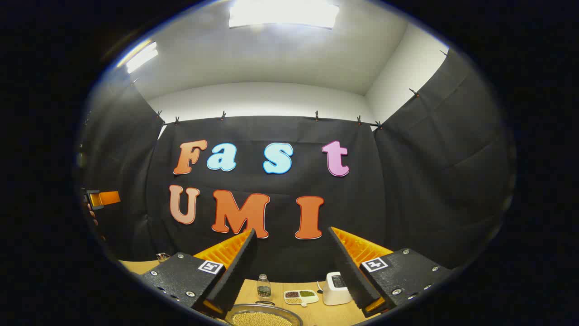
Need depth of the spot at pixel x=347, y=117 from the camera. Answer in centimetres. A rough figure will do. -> 182
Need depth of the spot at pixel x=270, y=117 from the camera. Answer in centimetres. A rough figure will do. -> 95
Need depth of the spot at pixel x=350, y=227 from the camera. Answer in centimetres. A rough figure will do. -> 69
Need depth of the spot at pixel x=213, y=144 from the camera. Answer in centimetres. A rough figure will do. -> 87
